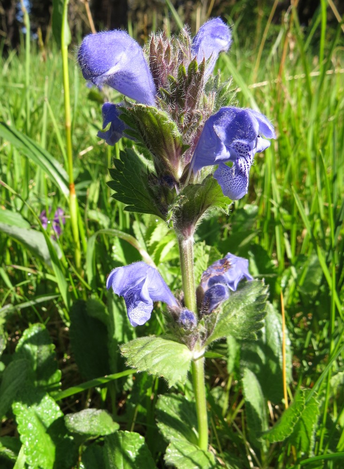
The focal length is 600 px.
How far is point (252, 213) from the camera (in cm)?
36.2
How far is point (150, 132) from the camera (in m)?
0.211
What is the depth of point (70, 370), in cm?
31.4
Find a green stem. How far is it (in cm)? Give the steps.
Location: (196, 362)
Opposite edges: (185, 240), (205, 450)
Span in the image = sqrt((205 - 185)**2 + (450 - 240)**2) = 211 px
True span ~ 8.7 cm
Depth = focal length * true span / span in the image = 600 * 8.7 / 211 = 24.7 cm
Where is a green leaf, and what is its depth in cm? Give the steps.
Location: (269, 356)
Opposite edges: (268, 302), (270, 400)
Span in the image = sqrt((270 - 268)**2 + (400 - 302)**2) = 98 px
True span ~ 4.9 cm
Depth = focal length * true span / span in the image = 600 * 4.9 / 98 = 30.0 cm
